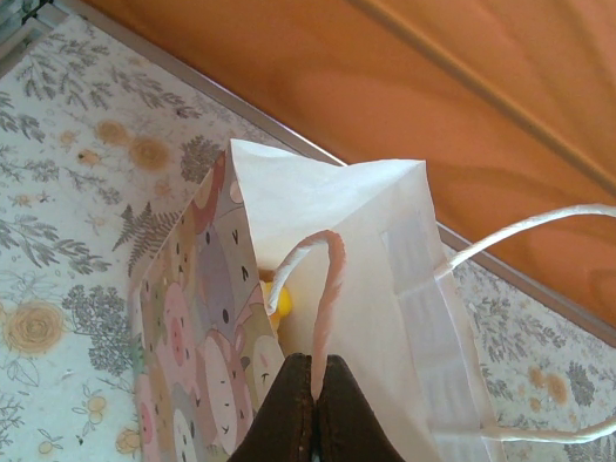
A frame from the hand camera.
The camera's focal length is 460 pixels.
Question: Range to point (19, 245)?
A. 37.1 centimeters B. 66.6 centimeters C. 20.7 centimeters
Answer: A

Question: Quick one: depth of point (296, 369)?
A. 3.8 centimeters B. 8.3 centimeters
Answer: B

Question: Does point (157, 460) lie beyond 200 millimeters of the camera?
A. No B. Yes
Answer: B

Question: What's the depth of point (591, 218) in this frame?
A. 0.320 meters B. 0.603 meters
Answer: B

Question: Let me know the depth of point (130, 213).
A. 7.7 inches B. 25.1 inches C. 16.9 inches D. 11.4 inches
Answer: C

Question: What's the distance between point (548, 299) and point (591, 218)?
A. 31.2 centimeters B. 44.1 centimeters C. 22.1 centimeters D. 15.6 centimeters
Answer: D

